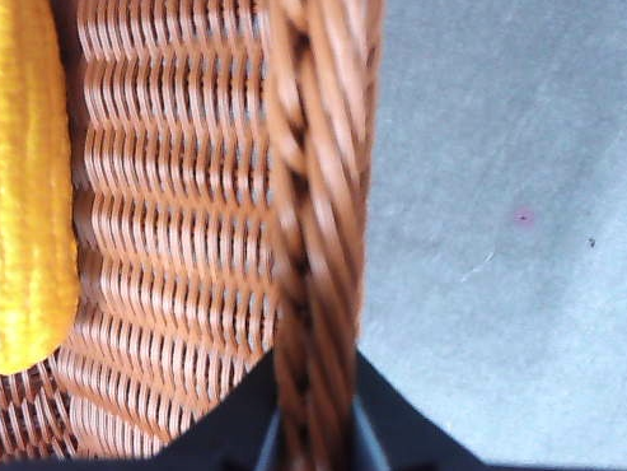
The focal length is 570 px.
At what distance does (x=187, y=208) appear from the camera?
6.96 inches

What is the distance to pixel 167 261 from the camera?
18.4 cm

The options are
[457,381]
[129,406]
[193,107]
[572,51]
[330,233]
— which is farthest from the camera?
[457,381]

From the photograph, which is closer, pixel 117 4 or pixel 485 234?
pixel 117 4

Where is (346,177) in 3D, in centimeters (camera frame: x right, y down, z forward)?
(0.5, -0.9, 8.8)

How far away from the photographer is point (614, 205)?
304 millimetres

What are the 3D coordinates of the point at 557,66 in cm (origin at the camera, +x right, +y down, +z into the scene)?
(12.8, -8.8, 30.1)

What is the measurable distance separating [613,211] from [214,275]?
23.1 centimetres

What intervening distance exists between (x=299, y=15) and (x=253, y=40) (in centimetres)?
7.4

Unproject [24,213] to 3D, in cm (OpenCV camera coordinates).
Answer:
(-9.3, -0.7, 18.8)

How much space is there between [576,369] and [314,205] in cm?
28.0

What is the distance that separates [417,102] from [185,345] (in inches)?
7.74

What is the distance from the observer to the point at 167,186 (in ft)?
0.592

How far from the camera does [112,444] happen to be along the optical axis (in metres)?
0.212

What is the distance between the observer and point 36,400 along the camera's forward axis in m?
0.234

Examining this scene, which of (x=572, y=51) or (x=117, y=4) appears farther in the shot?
(x=572, y=51)

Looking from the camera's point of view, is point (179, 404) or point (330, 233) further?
point (179, 404)

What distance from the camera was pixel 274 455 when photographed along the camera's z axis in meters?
0.085

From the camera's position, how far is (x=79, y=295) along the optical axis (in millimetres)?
210

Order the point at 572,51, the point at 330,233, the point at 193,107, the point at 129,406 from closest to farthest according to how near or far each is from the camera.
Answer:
the point at 330,233
the point at 193,107
the point at 129,406
the point at 572,51

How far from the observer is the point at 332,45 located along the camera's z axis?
84 mm

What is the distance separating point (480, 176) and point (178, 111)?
0.630ft

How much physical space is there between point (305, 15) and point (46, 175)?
0.140 metres
